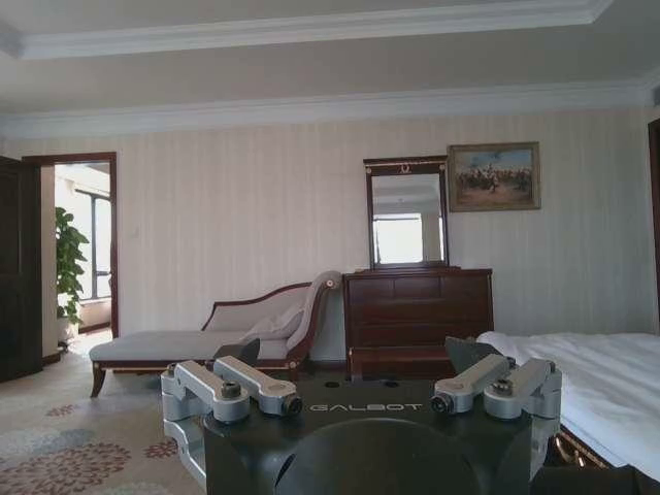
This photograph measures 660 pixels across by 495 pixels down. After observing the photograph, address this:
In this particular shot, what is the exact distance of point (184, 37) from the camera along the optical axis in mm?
2763

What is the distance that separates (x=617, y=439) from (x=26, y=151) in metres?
4.744

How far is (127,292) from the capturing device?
3.709 meters

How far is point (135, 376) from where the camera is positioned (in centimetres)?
352.5

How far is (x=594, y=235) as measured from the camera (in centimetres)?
356.2

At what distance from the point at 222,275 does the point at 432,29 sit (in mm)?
2579

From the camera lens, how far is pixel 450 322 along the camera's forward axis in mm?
3137

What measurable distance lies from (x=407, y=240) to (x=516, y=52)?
1678 mm

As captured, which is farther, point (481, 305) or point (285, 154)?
point (285, 154)

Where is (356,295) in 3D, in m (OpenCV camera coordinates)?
(0.196, 0.329, 3.190)

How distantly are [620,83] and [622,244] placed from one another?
1.435 metres

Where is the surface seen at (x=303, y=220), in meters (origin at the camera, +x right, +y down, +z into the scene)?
(-0.248, -0.300, 3.686)

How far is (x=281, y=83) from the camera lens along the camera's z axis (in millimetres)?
3378

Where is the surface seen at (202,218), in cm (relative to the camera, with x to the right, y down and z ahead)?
(-117.3, -32.2, 371.6)

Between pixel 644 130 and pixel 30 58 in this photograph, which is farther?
pixel 644 130

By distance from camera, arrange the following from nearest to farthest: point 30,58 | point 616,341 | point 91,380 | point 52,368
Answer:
point 616,341 < point 30,58 < point 91,380 < point 52,368

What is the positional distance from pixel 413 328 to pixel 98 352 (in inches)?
92.98

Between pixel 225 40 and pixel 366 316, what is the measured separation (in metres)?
2.218

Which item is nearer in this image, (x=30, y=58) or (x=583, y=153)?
(x=30, y=58)

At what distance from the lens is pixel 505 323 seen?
11.751 ft

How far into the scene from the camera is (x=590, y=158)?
3.586 meters

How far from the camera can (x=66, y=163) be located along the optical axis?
377.7cm

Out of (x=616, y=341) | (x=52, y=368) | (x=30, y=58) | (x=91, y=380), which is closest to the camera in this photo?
(x=616, y=341)
